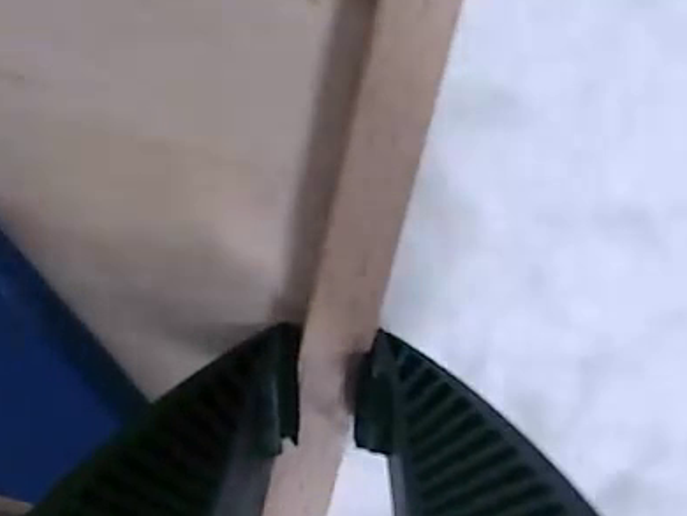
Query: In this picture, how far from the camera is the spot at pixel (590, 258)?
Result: The spot at pixel (590, 258) sits about 11 centimetres away.
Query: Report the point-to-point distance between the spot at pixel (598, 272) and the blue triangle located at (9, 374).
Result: approx 9 centimetres
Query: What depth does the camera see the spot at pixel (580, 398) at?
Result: I'd estimate 12 centimetres.
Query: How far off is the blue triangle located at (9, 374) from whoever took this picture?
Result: Around 12 centimetres.
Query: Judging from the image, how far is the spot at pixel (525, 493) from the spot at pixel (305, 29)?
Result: I'd say 6 centimetres.
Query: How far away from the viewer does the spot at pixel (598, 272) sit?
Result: The spot at pixel (598, 272) sits about 11 centimetres away.
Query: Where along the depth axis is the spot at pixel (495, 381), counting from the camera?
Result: The depth is 12 centimetres.
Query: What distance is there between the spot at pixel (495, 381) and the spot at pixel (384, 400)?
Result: roughly 2 centimetres
